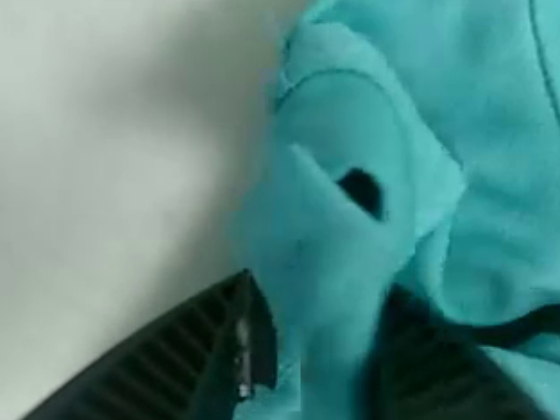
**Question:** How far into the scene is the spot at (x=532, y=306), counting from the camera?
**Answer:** About 12.9 centimeters from the camera.

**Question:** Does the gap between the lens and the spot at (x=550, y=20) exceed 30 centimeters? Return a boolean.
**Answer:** False

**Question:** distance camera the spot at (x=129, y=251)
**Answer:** About 15.0 centimeters from the camera.

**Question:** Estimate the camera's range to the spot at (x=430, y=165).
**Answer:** I'd say 12.6 centimeters.

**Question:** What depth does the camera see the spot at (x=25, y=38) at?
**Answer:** The camera is 13.7 centimeters from the spot at (x=25, y=38).

